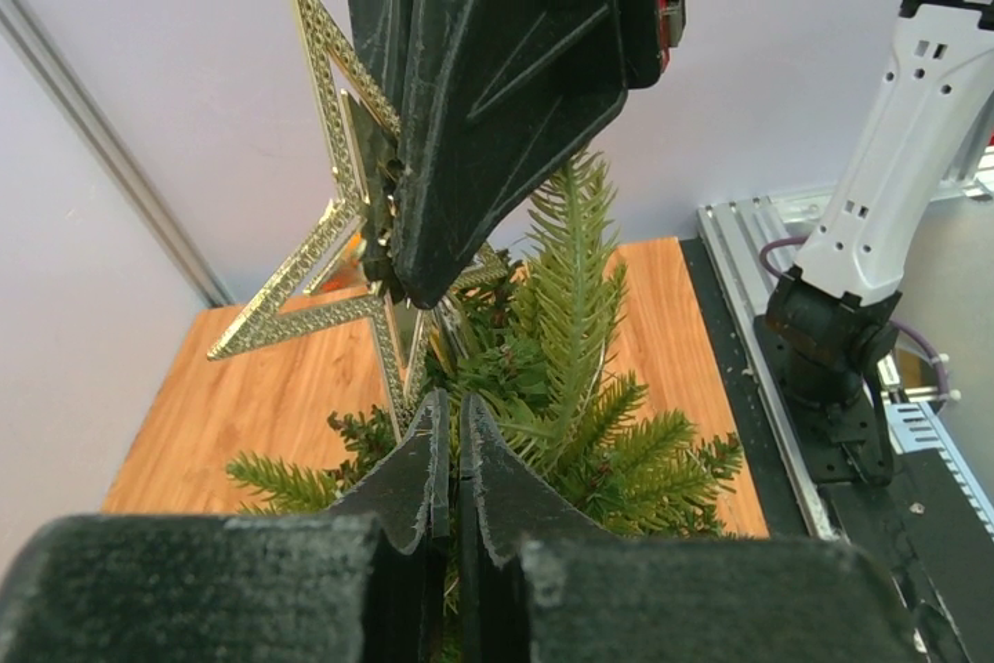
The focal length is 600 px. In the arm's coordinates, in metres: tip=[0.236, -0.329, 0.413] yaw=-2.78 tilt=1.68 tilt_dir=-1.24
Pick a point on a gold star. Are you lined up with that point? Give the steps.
Gold star: at (261, 328)
Going straight down, the gripper lands at: (455, 407)
Error right in the image ≈ -0.014 m
Error up in the image ≈ -0.028 m (measured in the arm's xy plane; from this camera angle, the point appears above the landing spot)
Image right, in the arm's axes = (cos(yaw), sin(yaw)) = (cos(-2.78), sin(-2.78)) = (-0.935, -0.354)
Image up, in the arm's axes = (-sin(yaw), cos(yaw)) = (0.354, -0.935)
Move = error right × image right + error up × image up = -0.014 × (-0.935, -0.354) + (-0.028) × (0.354, -0.935) = (0.003, 0.031) m
New position = tip + move = (0.236, -0.329) + (0.003, 0.031) = (0.239, -0.298) m
Length of the move = √(0.003² + 0.031²) = 0.031 m
Lined up (within 0.02 m)? 0.031 ≥ 0.02, so no
